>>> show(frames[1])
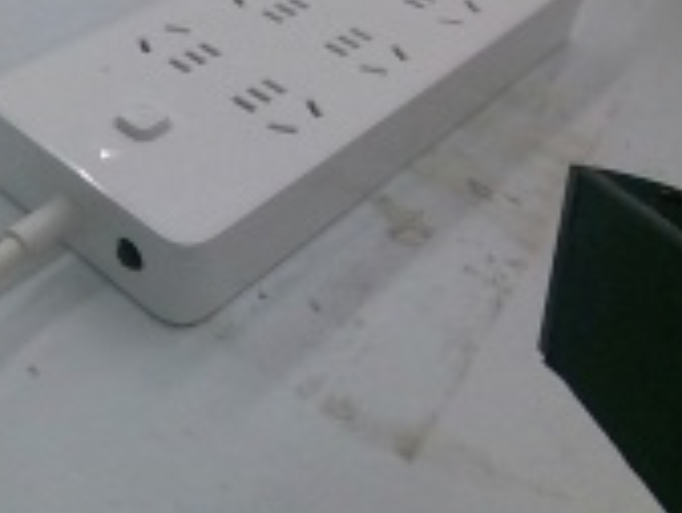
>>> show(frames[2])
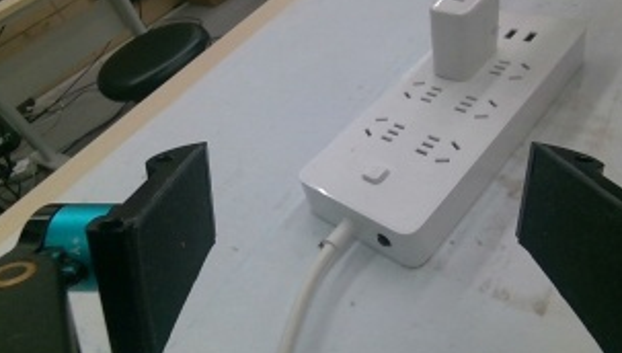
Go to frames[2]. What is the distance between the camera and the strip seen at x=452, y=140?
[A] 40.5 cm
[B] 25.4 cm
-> [B] 25.4 cm
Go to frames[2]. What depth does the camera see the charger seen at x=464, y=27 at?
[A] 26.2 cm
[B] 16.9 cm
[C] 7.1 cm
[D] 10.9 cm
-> [A] 26.2 cm
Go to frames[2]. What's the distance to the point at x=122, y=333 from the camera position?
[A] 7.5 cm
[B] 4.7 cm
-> [A] 7.5 cm
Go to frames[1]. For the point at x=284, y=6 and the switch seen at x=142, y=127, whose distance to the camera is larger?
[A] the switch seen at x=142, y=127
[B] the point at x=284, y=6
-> [B] the point at x=284, y=6
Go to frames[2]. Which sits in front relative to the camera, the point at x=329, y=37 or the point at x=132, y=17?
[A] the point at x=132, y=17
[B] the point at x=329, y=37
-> [B] the point at x=329, y=37
